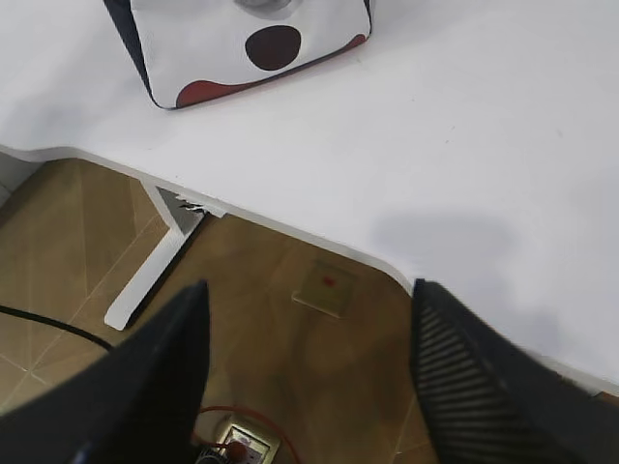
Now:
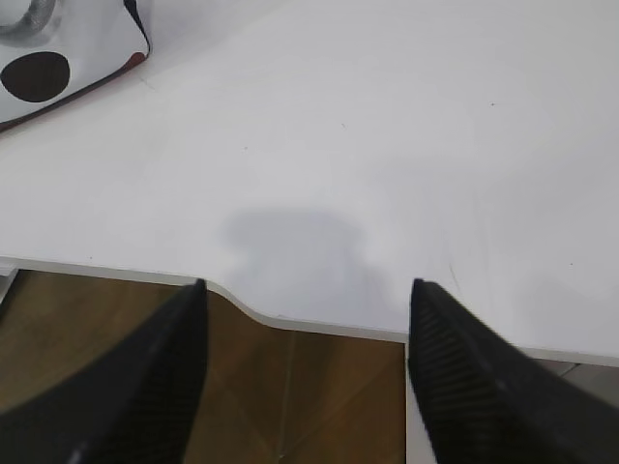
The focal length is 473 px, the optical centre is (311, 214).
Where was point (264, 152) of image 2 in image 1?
[466, 147]
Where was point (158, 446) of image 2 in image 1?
on the gripper
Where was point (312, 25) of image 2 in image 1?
[544, 21]
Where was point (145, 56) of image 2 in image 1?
[365, 38]
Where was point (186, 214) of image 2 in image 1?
[378, 194]
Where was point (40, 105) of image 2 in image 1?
[270, 74]
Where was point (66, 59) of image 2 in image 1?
[300, 34]
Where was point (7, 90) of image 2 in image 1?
[248, 56]
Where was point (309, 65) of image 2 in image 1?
[532, 63]
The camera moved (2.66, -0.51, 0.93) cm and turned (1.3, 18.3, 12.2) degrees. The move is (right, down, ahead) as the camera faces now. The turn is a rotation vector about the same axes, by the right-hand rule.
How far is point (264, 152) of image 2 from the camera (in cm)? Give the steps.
In image 1: (466, 147)
Lens distortion: small
Corrected for the turn = (466, 147) rotated by (-1.3, -18.3, -12.2) degrees = (295, 147)
Parallax in x = 295 - 264 = 31 px
Pixels from centre = 295 - 311 = -16 px
Depth = (focal length * move right - pixels from centre * move ahead) / parallax = (473 * 2.66 - (-16) * 0.93) / 31 = (1258.18 - (-14.88)) / 31 = 1273.06 / 31 = 41.1 cm
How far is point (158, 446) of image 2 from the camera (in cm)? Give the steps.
In image 1: it moves with the camera, so can't triangulate
Estimated depth ~ 8.5 cm
